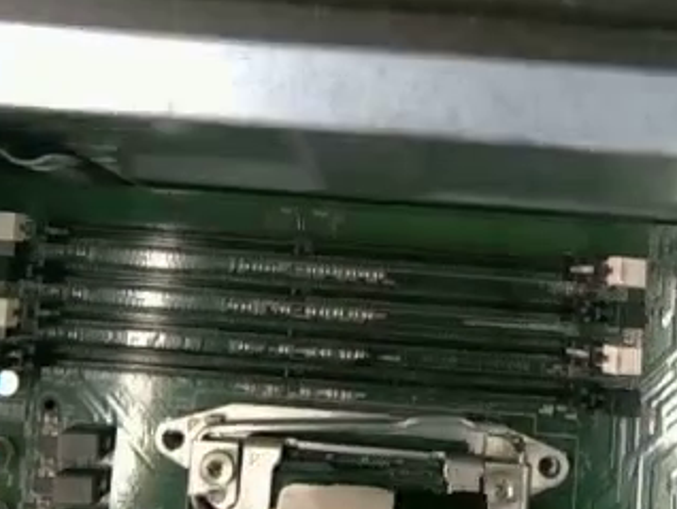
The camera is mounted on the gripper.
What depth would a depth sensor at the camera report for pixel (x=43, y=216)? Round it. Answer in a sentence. From the lens, pixel (x=43, y=216) is about 22 cm away.
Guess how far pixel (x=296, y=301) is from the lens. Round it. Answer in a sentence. Pixel (x=296, y=301) is at a depth of 21 cm.
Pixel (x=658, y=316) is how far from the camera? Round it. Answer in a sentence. The z-distance from the camera to pixel (x=658, y=316) is 21 cm.
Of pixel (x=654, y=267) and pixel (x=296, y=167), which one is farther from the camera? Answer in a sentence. Comparing pixel (x=296, y=167) with pixel (x=654, y=267), the object at greater depth is pixel (x=654, y=267).
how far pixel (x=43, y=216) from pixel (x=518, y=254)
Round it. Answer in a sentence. Going straight from pixel (x=43, y=216) to pixel (x=518, y=254) covers 12 cm.
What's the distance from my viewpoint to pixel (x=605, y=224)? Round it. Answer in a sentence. From the look of it, pixel (x=605, y=224) is 21 cm from the camera.
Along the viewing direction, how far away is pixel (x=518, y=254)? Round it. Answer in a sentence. Looking through the camera, pixel (x=518, y=254) is about 21 cm away.
